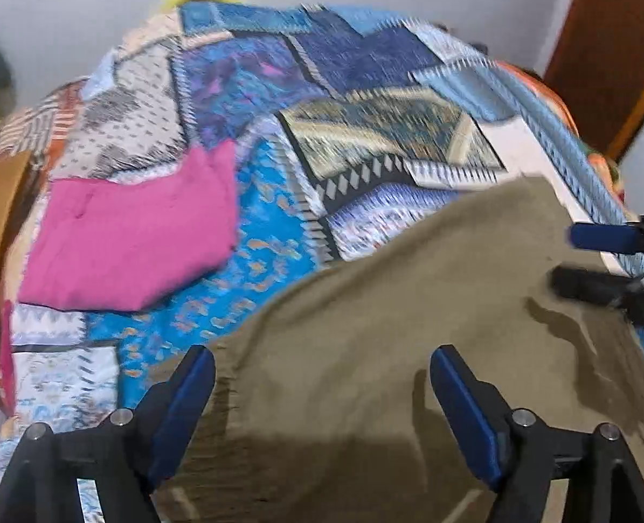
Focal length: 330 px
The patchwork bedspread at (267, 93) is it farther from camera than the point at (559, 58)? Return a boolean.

False

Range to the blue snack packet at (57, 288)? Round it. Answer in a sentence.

I can't answer that: there isn't a blue snack packet in the photo.

